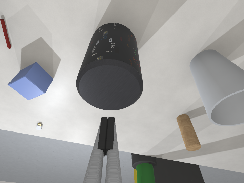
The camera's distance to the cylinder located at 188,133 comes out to 13 in.
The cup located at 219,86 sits 7 in from the camera.
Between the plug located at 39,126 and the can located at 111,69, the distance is 14 in.
